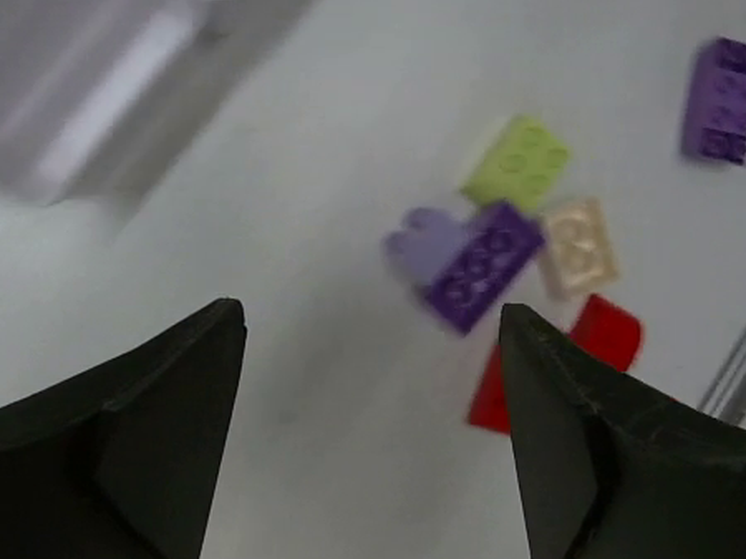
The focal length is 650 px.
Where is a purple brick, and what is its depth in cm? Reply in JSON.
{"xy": [726, 80], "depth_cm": 33.7}
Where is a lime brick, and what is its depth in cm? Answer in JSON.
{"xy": [524, 163], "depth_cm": 31.4}
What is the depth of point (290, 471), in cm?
32.1
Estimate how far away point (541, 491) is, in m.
0.106
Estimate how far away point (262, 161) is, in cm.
30.4
